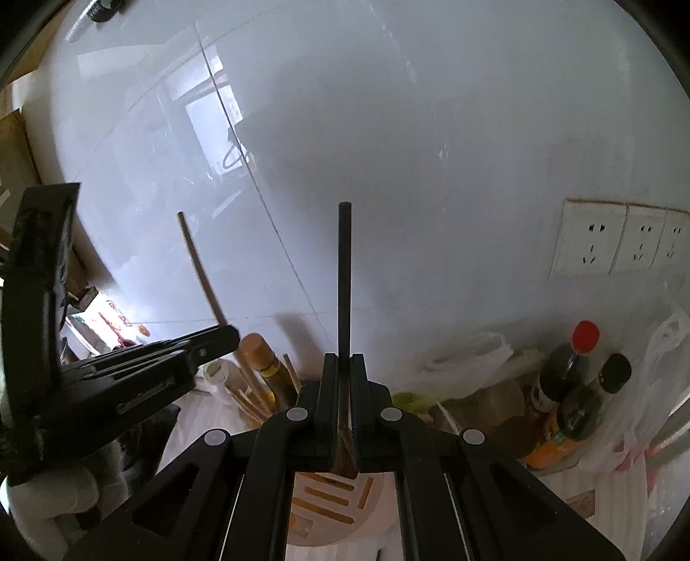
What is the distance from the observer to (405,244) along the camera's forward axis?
22.9 cm

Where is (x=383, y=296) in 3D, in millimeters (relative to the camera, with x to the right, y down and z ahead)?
(36, 4, 274)

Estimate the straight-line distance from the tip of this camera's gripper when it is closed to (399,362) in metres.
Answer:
0.228

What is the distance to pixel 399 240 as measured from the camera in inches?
8.94

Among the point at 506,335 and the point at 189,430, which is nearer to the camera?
the point at 506,335

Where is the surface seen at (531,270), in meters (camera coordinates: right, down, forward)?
(0.187, -0.023, 0.225)

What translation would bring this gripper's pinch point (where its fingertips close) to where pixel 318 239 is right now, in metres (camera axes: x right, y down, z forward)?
(-0.030, -0.086, 0.108)

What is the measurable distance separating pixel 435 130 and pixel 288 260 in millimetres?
181

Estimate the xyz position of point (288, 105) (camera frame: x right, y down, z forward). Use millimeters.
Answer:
(-46, -141, 158)

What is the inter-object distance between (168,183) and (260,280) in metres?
0.153

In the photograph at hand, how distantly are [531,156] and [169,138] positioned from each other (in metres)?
0.321

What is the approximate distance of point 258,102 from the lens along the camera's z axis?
0.156m

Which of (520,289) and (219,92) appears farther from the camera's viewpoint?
(520,289)

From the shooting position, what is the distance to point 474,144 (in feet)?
0.524

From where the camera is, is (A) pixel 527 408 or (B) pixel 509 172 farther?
(A) pixel 527 408

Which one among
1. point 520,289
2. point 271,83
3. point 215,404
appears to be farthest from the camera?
point 215,404

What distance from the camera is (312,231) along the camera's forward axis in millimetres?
232

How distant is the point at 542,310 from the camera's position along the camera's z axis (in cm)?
25.7

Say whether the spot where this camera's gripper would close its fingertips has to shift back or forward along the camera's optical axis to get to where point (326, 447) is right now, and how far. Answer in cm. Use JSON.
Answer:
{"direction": "back", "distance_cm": 6.1}

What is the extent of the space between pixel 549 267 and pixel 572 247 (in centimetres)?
3.5

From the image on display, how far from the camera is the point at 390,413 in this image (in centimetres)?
7.7

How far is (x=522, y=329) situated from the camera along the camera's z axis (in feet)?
0.920

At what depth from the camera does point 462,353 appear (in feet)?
1.017

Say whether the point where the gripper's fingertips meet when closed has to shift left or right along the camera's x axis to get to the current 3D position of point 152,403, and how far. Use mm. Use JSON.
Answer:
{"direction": "left", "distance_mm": 114}

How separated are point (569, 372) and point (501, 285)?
14.1cm

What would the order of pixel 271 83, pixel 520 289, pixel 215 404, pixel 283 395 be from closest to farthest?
pixel 271 83 < pixel 520 289 < pixel 283 395 < pixel 215 404

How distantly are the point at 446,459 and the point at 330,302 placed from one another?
0.235m
